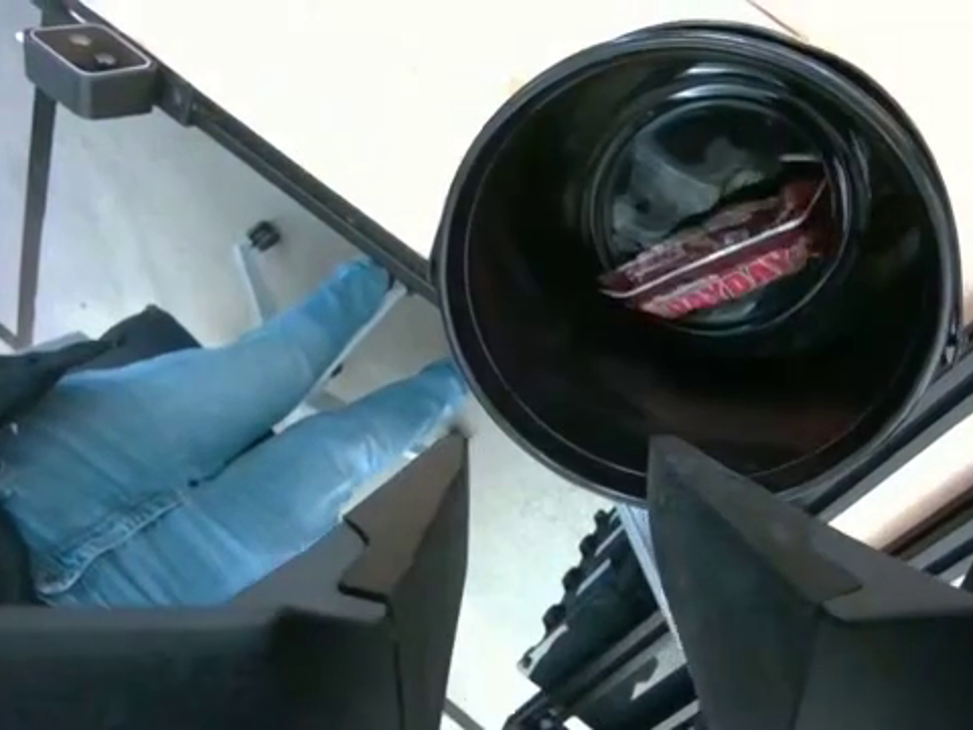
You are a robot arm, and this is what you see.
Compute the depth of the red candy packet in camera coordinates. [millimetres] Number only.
265
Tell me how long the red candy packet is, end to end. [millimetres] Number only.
86
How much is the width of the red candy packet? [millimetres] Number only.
36
